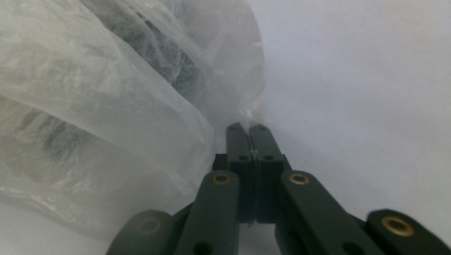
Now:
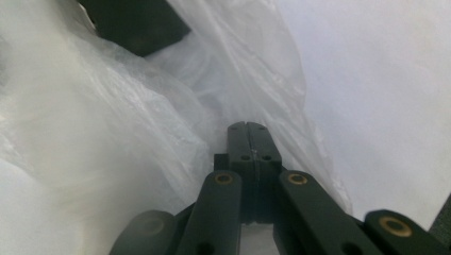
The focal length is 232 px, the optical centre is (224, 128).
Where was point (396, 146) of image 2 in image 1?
[434, 128]
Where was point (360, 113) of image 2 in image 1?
[379, 108]
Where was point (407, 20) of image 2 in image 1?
[385, 23]
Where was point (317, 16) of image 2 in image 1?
[303, 43]
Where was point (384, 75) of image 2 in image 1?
[387, 70]
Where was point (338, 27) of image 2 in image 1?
[325, 45]
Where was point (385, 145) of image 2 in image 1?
[422, 130]
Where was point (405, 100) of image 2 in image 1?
[420, 84]
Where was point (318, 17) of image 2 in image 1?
[304, 43]
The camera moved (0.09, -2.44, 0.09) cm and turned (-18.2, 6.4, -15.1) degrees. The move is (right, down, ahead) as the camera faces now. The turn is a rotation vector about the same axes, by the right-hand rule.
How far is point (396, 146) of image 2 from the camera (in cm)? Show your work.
Match in image 1: (434, 128)
Lens distortion: small
Corrected for the turn = (434, 128) rotated by (18.2, -6.4, 15.1) degrees = (396, 105)
Parallax in y = 105 − 146 = -41 px
Pixels from centre = 105 − 128 = -23 px
Depth = (focal length × move down − pixels from centre × move ahead) ÷ parallax = (232 × (-2.44) − (-23) × 0.09) ÷ (-41) = (-566.08 − (-2.07)) ÷ (-41) = -564.01 ÷ (-41) = 13.8 cm
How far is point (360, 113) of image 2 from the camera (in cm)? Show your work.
Match in image 1: (379, 108)
Lens distortion: small
Corrected for the turn = (379, 108) rotated by (18.2, -6.4, 15.1) degrees = (360, 73)
Parallax in y = 73 − 113 = -40 px
Pixels from centre = 73 − 128 = -55 px
Depth = (focal length × move down − pixels from centre × move ahead) ÷ parallax = (232 × (-2.44) − (-55) × 0.09) ÷ (-40) = (-566.08 − (-4.95)) ÷ (-40) = -561.13 ÷ (-40) = 14.0 cm
